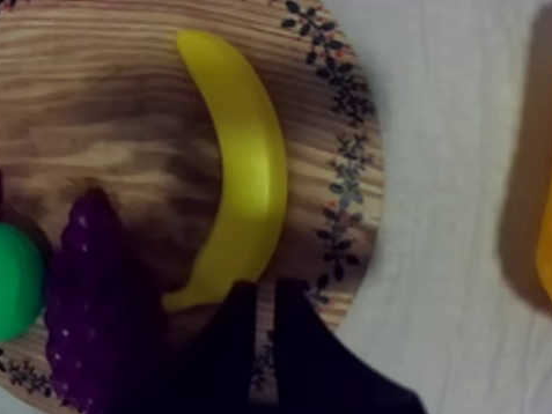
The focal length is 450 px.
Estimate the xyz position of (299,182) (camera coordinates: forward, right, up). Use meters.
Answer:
(0.233, 0.012, 0.013)

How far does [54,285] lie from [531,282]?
0.279 metres

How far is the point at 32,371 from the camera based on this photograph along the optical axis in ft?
0.774

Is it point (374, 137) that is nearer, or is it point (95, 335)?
point (95, 335)

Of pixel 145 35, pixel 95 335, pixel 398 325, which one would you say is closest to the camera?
pixel 95 335

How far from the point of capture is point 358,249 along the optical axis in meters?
0.234

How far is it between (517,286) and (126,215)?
240 mm

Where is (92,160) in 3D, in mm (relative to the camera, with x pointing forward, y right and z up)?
(235, -102, 26)

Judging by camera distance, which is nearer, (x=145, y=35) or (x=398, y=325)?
(x=145, y=35)

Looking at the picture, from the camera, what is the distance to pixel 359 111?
0.748ft

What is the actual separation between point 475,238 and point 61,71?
10.26 inches

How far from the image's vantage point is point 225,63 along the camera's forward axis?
0.668ft

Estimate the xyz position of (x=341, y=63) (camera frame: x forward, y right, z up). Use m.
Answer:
(0.225, 0.034, 0.075)

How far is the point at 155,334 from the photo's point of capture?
0.220 metres

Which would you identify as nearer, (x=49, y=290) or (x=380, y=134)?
(x=49, y=290)

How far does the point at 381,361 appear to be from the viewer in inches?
9.89

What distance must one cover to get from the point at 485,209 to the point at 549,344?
113 mm

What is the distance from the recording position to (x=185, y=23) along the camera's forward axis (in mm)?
226

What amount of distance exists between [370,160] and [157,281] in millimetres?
132

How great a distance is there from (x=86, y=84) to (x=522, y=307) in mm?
298

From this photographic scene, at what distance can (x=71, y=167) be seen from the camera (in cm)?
23.4

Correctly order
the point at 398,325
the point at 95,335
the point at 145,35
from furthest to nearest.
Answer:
the point at 398,325, the point at 145,35, the point at 95,335

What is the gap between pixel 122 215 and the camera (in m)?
0.237
